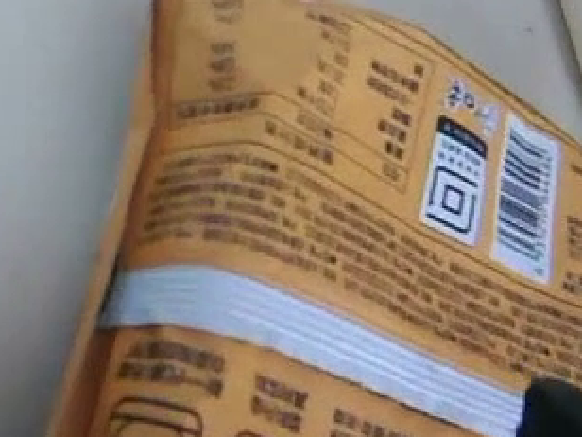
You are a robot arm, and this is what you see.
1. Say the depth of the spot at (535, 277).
Approx. 17.8 cm.
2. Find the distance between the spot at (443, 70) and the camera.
Approx. 17.3 cm.
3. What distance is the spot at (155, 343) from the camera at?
Approx. 12.7 cm.
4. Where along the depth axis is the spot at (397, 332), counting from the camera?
Approx. 15.1 cm.
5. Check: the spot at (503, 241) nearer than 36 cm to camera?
Yes.
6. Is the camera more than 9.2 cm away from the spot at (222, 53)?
Yes.
